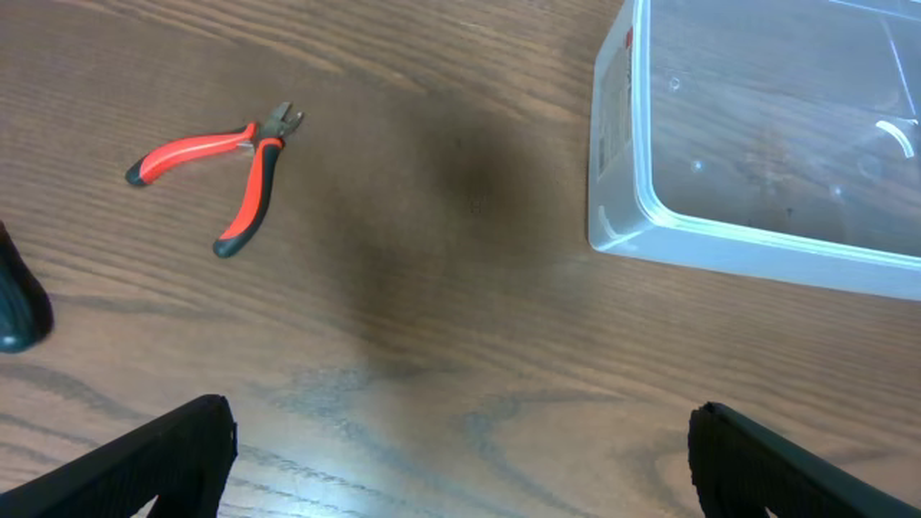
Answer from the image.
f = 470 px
Q: If the right half of the photo were blacked out, could you still see the red pliers near 261,135?
A: yes
Q: On which side should I place a label so it sits over the red pliers near 261,135, left or right?
A: left
